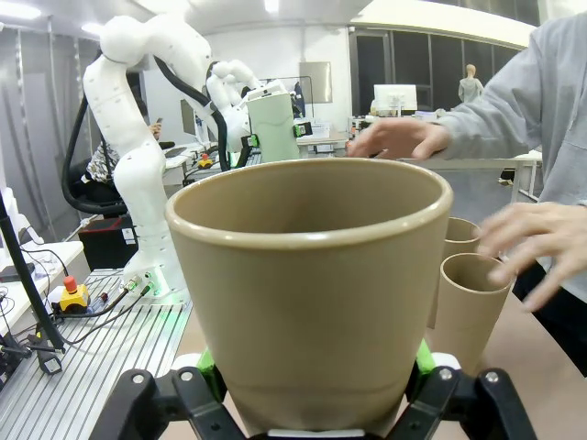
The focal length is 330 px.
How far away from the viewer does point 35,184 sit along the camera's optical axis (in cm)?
281.9

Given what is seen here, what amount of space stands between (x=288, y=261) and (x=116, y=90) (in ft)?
2.523

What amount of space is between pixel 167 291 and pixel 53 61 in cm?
397.9

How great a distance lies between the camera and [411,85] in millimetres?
4828

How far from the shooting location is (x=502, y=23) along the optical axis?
4.385 meters

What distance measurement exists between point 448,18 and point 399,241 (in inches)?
257.43

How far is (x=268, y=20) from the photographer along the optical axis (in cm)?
482.3

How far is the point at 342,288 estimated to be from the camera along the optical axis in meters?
0.069

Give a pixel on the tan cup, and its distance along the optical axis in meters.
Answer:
(307, 285), 0.068 meters

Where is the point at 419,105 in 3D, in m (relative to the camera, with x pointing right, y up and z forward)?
(2.278, 2.287, 5.443)

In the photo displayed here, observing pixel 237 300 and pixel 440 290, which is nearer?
pixel 237 300

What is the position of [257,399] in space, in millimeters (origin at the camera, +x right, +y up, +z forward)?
(-11, -51, 91)

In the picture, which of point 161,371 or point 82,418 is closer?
point 82,418

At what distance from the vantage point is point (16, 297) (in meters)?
0.671

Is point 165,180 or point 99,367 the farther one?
point 165,180

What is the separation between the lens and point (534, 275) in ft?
2.008

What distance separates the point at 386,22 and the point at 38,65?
5.376 meters

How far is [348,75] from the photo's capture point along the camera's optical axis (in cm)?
526.9
